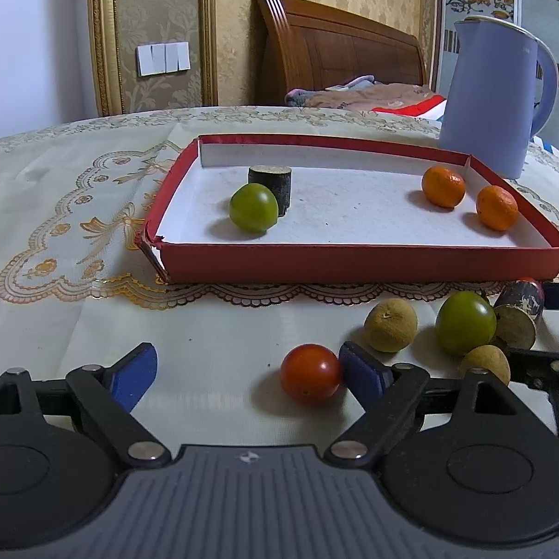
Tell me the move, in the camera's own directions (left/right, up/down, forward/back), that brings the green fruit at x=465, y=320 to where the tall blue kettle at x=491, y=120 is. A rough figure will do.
Right: 227 mm / up: 228 mm / forward: 212 mm.

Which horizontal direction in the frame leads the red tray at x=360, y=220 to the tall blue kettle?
Right.

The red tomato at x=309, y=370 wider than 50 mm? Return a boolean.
False

